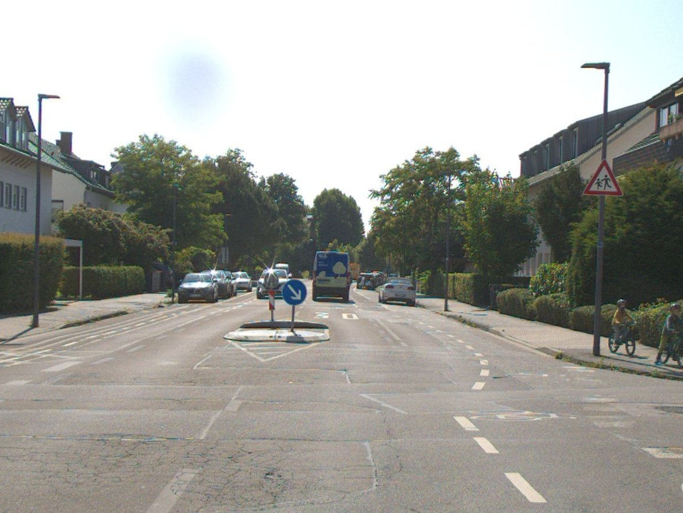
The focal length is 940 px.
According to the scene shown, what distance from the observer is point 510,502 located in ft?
20.6

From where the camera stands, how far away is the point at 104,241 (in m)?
55.4

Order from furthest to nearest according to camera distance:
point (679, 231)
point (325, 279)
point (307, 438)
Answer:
point (325, 279) → point (679, 231) → point (307, 438)

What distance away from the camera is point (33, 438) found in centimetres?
865

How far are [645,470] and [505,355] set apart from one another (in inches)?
426

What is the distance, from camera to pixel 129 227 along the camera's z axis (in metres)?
59.0

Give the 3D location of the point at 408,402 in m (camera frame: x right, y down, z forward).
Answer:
(0.82, 1.68, 11.39)

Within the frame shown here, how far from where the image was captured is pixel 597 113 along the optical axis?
50797 millimetres

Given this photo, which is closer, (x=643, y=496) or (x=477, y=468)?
(x=643, y=496)

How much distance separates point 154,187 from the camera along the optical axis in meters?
67.6

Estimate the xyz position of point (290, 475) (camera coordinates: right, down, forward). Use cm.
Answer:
(-39, 160, 723)

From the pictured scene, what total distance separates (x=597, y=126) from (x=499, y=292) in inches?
622

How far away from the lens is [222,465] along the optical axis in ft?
24.9

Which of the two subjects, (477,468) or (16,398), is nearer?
(477,468)

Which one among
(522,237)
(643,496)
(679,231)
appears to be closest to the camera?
(643,496)

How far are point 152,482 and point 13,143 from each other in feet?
152

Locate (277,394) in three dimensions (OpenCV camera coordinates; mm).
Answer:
(-808, 1648, 11825)

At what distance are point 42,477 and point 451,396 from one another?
19.8ft

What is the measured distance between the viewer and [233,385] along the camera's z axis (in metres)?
12.6

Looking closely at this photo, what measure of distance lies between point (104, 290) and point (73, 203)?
1913cm

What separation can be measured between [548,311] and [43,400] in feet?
74.2

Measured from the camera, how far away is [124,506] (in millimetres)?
6212
